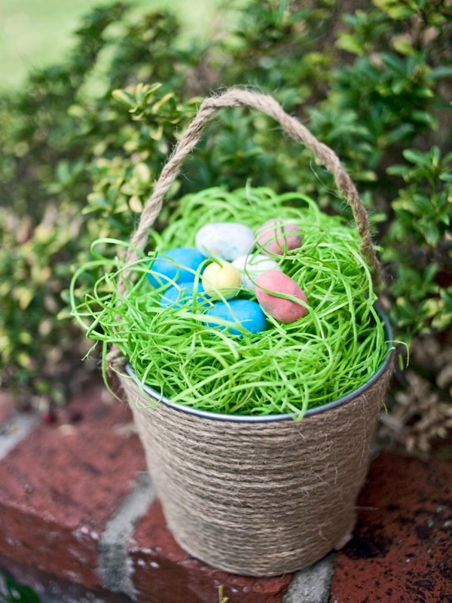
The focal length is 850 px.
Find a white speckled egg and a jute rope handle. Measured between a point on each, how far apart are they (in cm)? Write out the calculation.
White speckled egg: at (224, 240), depth ≈ 42.7 cm
Jute rope handle: at (291, 129), depth ≈ 37.3 cm
Gap across the image ≈ 5.3 cm
Depth gap = 42.7 − 37.3 = 5.4 cm
Distance = √(gap across the image² + depth gap²) = √(5.3² + 5.4²) = 7.6 cm
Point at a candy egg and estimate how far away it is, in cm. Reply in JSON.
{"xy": [239, 315], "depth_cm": 38.8}
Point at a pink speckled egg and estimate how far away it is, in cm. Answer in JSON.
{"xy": [279, 302], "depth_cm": 38.4}
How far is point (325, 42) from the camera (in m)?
0.557
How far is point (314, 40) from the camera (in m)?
0.546
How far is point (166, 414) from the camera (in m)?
0.371
